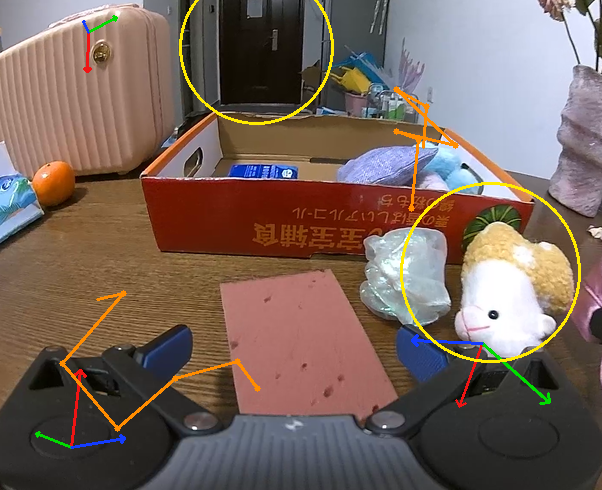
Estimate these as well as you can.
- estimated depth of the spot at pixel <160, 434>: 5cm.
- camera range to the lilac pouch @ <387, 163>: 27cm.
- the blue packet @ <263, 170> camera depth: 34cm.
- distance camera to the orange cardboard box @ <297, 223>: 24cm.
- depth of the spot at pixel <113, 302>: 21cm.
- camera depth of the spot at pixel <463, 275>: 21cm.
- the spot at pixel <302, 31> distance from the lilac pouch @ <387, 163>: 450cm.
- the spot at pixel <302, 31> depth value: 374cm.
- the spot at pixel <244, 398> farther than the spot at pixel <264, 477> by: 8cm.
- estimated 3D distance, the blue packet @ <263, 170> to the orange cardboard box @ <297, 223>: 12cm.
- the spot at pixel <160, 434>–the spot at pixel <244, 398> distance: 8cm.
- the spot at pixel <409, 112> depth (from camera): 175cm.
